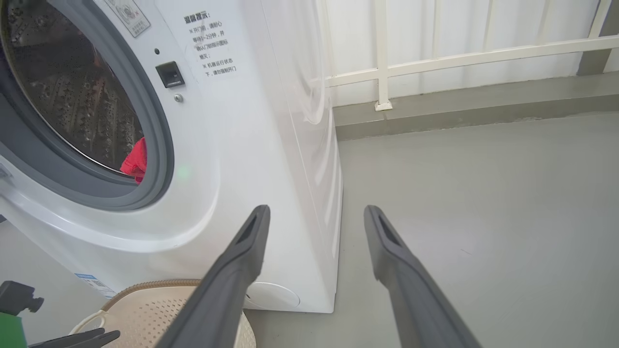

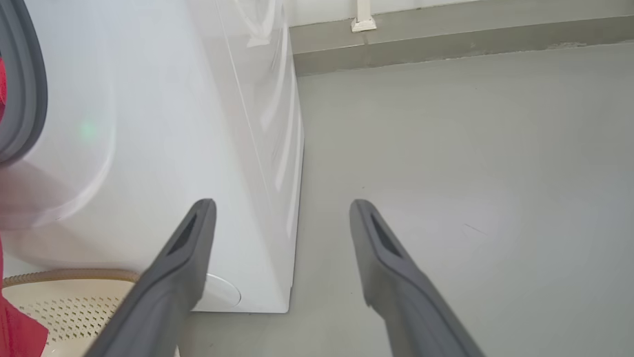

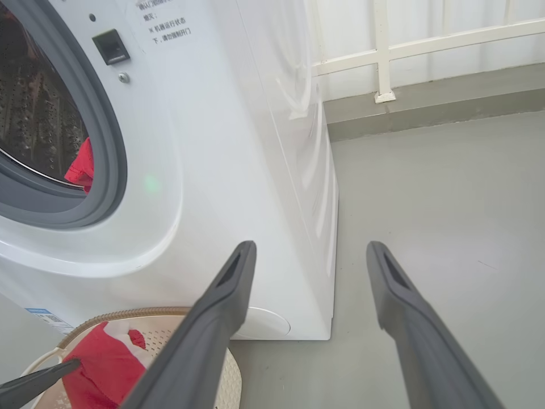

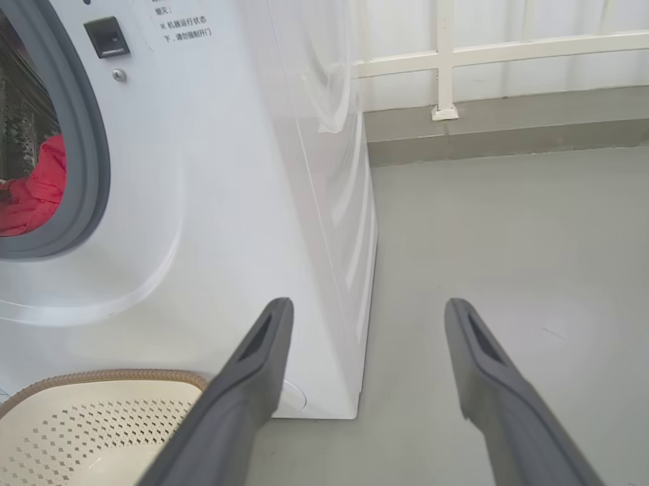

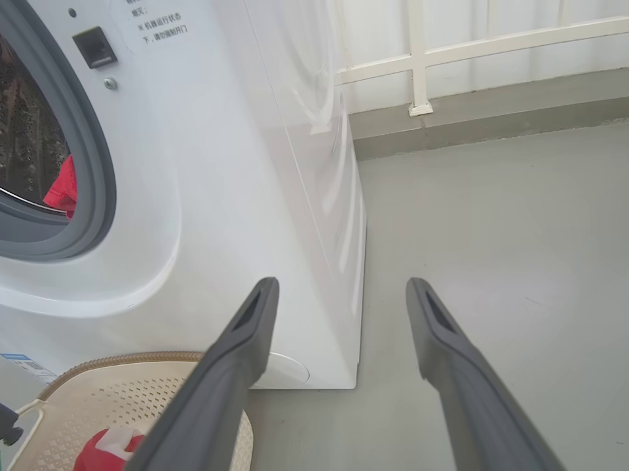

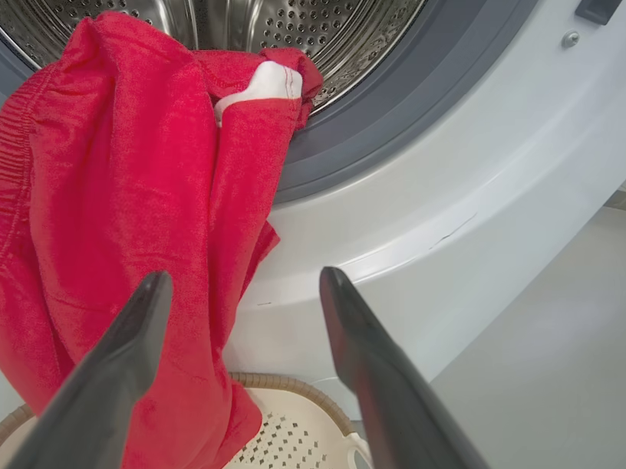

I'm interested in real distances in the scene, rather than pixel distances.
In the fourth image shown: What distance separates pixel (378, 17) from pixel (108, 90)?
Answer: About 89.4 cm.
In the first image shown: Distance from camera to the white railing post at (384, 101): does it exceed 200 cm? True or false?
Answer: False
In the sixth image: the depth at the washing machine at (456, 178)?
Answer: Roughly 25.1 cm.
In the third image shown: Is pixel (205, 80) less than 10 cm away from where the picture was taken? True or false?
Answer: False
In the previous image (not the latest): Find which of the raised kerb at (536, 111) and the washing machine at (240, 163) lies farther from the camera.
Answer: The raised kerb, I'd say.
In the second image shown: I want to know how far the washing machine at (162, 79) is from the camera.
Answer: 22.3 cm, roughly.
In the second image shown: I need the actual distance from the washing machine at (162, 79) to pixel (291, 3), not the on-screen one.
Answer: Just about 90.9 cm.
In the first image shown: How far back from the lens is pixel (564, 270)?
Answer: 41.4 cm, roughly.
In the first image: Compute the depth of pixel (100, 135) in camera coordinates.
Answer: The camera is 52.5 cm from pixel (100, 135).
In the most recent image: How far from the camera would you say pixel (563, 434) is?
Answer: I'd say 56.3 cm.
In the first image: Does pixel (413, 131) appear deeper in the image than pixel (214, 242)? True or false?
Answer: True
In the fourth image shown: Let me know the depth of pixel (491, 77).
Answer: Looks like 105.8 cm.
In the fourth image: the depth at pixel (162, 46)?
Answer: Estimated at 23.1 cm.
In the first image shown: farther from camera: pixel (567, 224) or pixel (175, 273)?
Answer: Pixel (567, 224) is deeper.
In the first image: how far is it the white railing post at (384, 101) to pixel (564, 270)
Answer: Estimated: 80.1 cm.
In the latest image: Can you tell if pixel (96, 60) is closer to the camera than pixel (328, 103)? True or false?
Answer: True
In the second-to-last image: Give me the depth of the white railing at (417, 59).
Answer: It's about 92.0 cm away.
